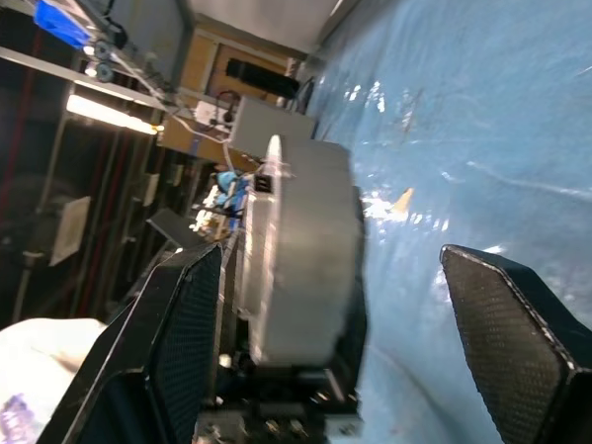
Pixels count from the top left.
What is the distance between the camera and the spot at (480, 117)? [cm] Approximately 28.3cm.
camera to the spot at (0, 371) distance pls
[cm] Roughly 80.1cm from the viewpoint.
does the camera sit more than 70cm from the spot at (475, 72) no
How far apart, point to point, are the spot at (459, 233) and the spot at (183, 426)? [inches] Straight line: 9.4in.
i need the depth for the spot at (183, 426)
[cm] Close to 7.1cm.
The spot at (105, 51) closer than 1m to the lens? yes
